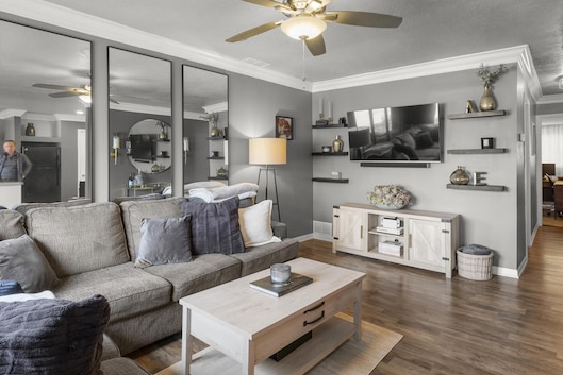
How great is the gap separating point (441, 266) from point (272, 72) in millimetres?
3136

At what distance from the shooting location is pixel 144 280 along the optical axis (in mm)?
2373

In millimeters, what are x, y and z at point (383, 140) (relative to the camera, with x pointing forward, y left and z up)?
(4601, -1356, 620)

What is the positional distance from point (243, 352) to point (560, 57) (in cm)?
454

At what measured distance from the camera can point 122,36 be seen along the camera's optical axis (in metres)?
3.22

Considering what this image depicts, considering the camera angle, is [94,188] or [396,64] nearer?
[94,188]

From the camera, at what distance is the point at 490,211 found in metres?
3.84

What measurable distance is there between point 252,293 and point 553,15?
3.18 meters

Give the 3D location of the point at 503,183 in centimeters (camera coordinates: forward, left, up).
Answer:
(373, -242, 5)

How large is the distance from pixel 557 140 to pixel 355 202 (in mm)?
6902

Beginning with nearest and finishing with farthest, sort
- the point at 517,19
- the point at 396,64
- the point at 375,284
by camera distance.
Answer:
the point at 517,19
the point at 375,284
the point at 396,64

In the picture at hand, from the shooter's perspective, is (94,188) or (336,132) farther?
(336,132)

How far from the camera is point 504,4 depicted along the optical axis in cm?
258

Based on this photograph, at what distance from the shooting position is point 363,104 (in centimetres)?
489

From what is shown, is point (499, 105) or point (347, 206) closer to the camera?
point (499, 105)

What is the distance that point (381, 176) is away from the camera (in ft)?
15.7

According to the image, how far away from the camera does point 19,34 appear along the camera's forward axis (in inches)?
107

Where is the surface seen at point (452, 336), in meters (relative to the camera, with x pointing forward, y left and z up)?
(2.49, -1.22, -1.06)

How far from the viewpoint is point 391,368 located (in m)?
2.14

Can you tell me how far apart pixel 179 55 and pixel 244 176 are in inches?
61.8

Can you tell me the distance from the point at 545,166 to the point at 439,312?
776 cm

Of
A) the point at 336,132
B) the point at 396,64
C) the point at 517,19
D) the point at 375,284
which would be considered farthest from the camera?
the point at 336,132

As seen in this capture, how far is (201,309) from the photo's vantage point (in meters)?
1.87
